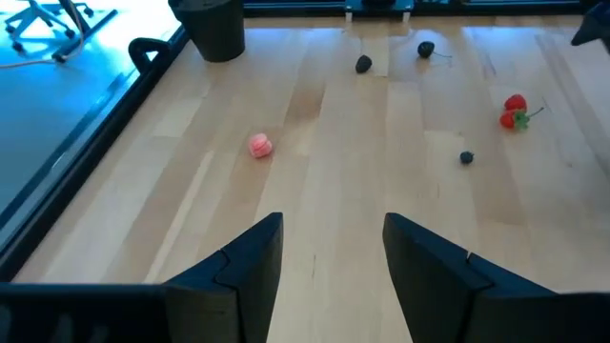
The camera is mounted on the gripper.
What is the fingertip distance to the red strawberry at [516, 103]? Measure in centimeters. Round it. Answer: 40 centimeters in a straight line.
